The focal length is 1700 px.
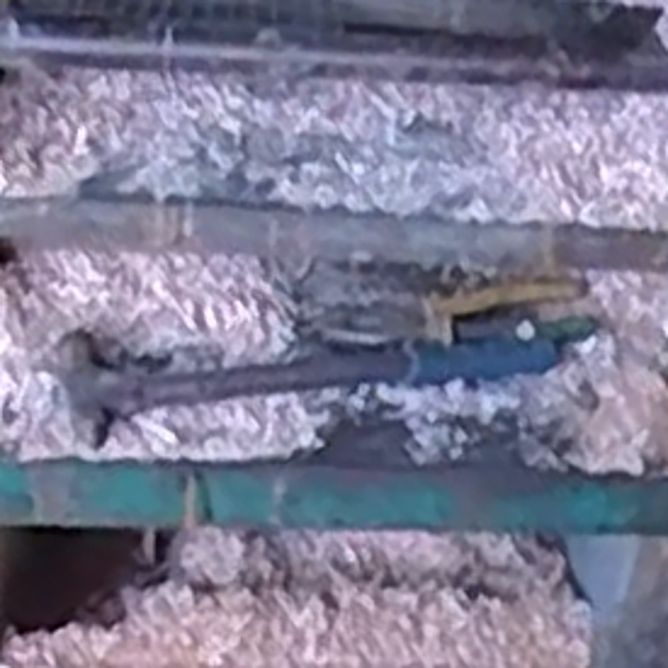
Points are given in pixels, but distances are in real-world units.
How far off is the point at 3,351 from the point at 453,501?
0.339m

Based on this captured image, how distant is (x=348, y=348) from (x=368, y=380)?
3.1 centimetres

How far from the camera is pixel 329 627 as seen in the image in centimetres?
155.1

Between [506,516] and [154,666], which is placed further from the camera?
[154,666]

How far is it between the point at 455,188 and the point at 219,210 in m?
0.168

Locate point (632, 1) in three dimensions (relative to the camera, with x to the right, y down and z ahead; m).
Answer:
(0.240, -0.267, 1.340)

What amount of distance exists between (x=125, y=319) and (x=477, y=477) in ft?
0.956

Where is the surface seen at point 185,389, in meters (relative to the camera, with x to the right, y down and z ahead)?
(-0.102, 0.038, 1.182)

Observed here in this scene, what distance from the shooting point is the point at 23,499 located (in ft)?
3.771

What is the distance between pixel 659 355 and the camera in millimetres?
1234

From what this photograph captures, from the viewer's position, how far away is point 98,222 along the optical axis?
46.50 inches

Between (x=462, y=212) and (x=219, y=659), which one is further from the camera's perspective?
(x=219, y=659)

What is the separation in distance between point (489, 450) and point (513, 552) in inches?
19.35

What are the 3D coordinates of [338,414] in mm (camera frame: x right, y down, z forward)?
(4, 55, 1179)

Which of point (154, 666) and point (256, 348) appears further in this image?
point (154, 666)

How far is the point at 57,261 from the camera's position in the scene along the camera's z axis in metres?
1.242

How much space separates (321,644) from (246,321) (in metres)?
0.413

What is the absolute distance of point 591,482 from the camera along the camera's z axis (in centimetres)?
116.7

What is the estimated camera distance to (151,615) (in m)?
1.549

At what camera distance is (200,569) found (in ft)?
5.264

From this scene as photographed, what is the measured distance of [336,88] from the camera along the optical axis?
4.083 ft
